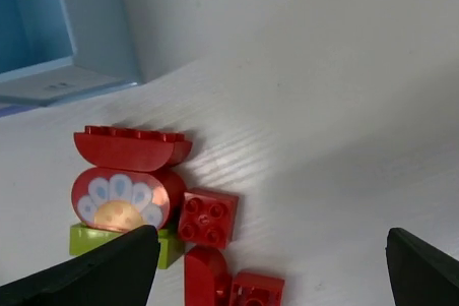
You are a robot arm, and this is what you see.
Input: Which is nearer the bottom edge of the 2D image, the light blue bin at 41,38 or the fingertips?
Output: the fingertips
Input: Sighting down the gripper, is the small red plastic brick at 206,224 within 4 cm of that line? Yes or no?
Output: no
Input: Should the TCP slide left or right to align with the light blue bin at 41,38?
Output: left
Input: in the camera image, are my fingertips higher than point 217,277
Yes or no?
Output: yes
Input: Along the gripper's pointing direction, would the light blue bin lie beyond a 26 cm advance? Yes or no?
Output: no
